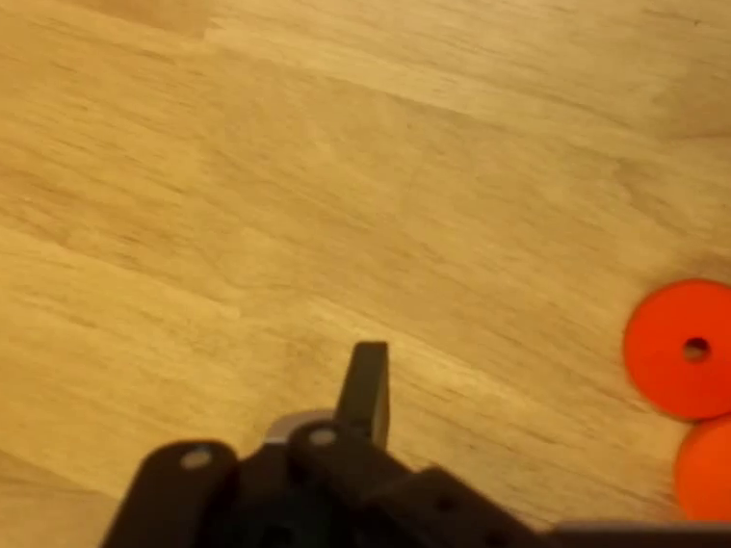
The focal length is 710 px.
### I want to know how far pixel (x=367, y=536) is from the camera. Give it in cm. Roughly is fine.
9

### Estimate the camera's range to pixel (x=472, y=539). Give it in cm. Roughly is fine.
8

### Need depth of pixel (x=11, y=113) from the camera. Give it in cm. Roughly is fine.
25

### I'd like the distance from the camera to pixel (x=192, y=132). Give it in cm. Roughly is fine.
23

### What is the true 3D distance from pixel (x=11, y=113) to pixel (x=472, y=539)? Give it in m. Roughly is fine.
0.22

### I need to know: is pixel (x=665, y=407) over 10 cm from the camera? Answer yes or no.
yes

